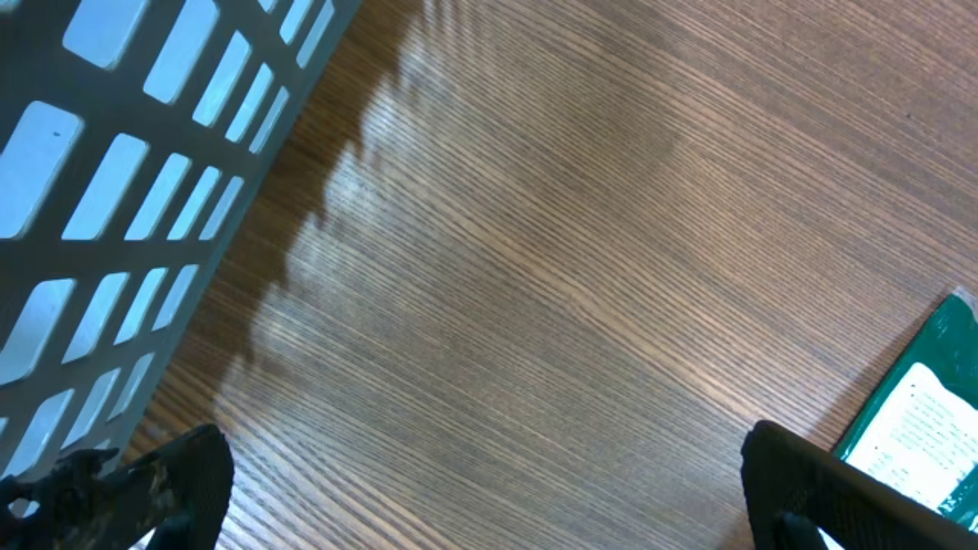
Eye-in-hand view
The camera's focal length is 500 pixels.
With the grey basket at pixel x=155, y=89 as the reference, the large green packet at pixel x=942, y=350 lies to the right in the picture.
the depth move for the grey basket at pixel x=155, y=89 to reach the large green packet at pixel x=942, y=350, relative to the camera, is farther
